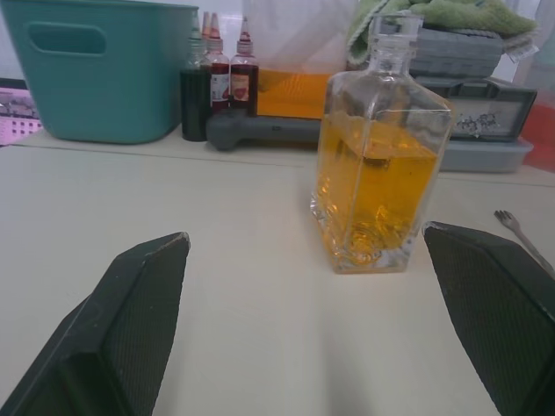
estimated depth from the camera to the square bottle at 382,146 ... 0.196 m
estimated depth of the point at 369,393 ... 0.160 m
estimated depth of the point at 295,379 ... 0.163 m
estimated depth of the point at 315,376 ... 0.166 m
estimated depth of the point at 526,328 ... 0.062 m
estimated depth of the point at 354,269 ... 0.234 m
